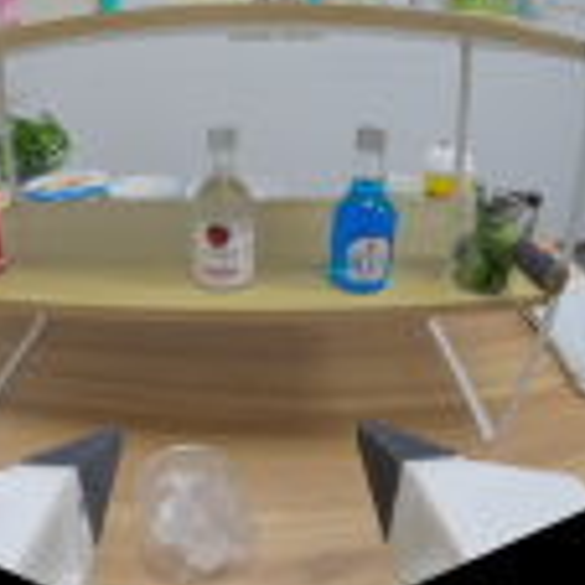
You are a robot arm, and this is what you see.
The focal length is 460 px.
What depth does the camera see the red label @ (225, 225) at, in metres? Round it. 0.26 metres
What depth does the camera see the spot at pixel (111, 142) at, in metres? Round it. 1.94 metres
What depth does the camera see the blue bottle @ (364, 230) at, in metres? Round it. 0.26 metres
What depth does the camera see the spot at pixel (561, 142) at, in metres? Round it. 2.11 metres
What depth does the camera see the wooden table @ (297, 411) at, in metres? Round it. 0.41 metres
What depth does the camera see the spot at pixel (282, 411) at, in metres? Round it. 0.41 metres
